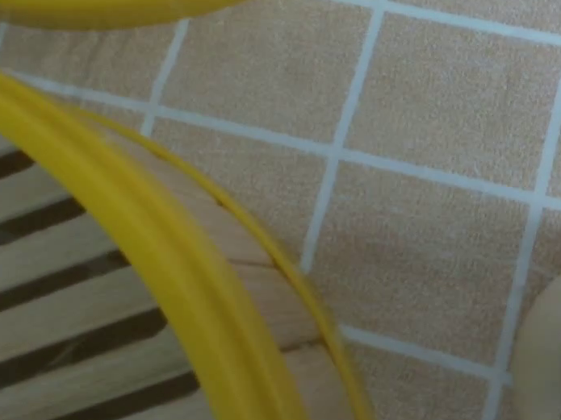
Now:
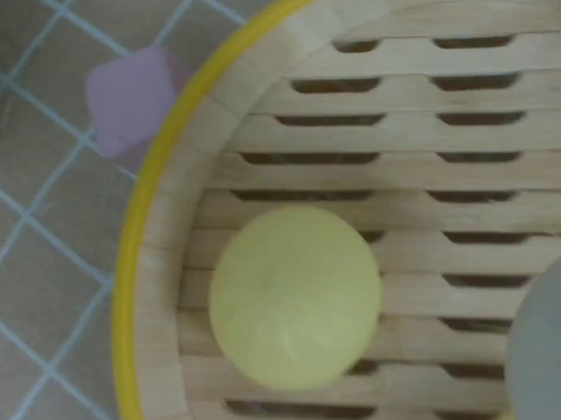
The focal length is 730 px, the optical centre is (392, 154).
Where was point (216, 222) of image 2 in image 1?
out of view
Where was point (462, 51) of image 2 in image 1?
out of view
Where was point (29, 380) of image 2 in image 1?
out of view
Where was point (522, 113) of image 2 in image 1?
out of view
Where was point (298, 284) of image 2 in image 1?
out of view
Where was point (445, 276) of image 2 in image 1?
out of view
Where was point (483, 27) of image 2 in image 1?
out of view
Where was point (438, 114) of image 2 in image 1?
out of view
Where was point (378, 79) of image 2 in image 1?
out of view
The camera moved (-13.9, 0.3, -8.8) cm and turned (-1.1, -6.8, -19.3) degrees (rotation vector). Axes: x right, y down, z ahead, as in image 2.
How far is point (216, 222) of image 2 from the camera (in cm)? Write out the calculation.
Same point in image 1: out of view, so can't triangulate
Depth by eye ≈ 24.9 cm
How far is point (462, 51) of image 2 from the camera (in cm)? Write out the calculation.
Same point in image 1: out of view, so can't triangulate
Depth by eye ≈ 25.0 cm
